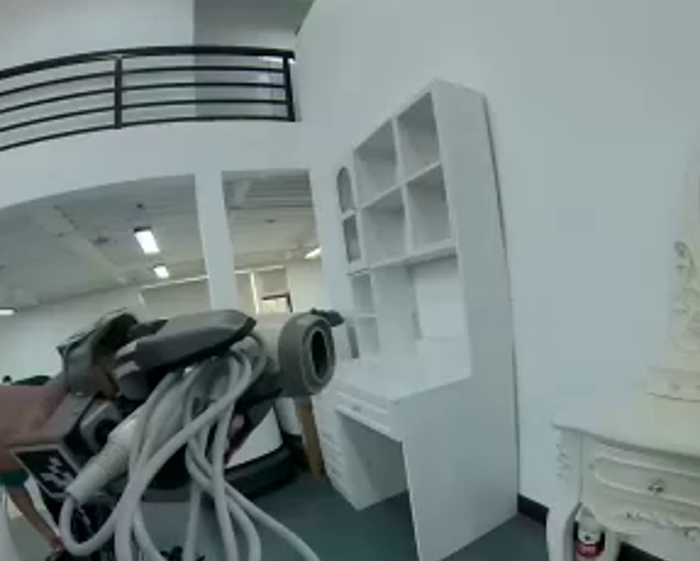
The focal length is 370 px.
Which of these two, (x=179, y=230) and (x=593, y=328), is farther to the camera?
(x=179, y=230)

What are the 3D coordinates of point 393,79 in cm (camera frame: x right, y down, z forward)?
(23.6, -122.7, 224.1)

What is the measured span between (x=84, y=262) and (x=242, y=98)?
2.80 metres

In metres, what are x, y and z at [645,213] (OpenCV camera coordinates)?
(0.894, -0.268, 0.978)

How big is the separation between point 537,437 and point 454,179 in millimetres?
1160

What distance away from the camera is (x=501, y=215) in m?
1.57

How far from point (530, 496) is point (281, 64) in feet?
14.52

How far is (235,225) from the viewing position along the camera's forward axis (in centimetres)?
460.8

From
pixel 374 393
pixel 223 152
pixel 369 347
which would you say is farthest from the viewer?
pixel 223 152

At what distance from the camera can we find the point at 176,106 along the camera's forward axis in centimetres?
353.2

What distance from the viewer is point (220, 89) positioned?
3700mm

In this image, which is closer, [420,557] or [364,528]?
[420,557]

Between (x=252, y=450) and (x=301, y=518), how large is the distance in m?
0.68

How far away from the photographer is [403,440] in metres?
1.24

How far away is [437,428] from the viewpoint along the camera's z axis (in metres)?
1.31

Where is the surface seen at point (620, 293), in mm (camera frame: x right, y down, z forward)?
(888, -6, 1056)

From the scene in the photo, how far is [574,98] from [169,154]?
127.52 inches

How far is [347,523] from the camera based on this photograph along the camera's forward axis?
5.454 feet

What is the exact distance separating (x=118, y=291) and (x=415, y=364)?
4.53 metres

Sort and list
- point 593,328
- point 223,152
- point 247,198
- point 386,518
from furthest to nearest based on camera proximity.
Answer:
point 247,198
point 223,152
point 386,518
point 593,328

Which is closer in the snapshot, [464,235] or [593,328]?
[593,328]

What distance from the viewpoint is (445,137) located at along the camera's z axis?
1.50 meters

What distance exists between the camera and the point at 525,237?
145.0cm
